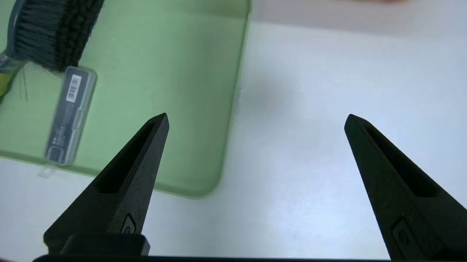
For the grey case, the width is 1.5 inches.
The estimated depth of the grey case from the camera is 11.7 inches.
